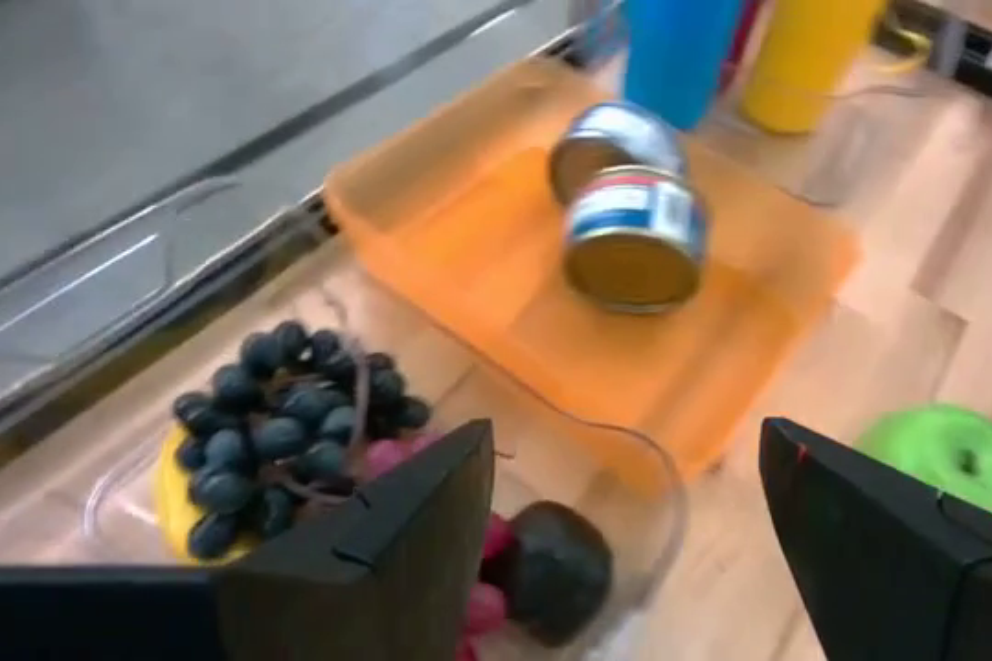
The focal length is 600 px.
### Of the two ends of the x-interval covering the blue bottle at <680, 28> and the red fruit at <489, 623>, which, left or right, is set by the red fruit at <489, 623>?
Left.

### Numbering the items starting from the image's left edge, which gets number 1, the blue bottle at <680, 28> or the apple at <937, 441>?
The blue bottle.

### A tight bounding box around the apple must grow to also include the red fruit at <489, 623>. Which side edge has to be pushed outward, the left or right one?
Left.

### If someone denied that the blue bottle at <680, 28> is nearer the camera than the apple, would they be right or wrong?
Right.

